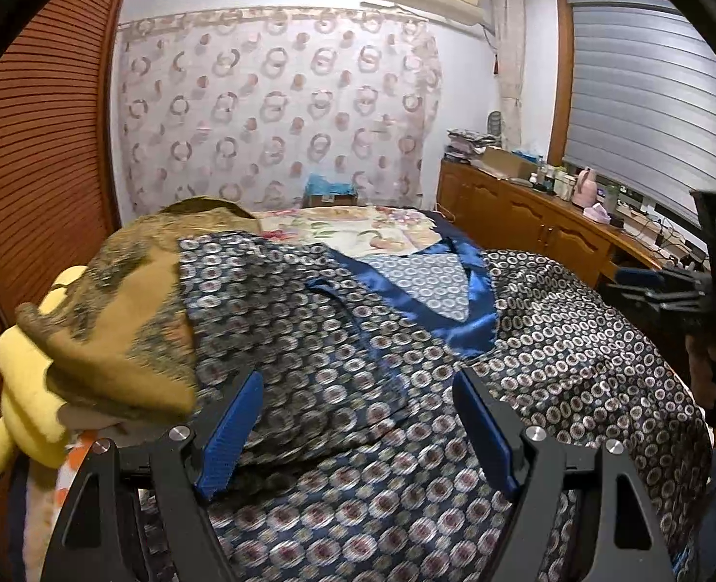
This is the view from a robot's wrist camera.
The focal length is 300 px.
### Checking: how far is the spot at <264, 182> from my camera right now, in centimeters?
193.7 centimeters.

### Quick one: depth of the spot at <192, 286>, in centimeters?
22.9 centimeters.

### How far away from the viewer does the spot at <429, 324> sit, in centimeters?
29.7 centimeters.

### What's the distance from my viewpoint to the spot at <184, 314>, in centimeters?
20.3 centimeters.

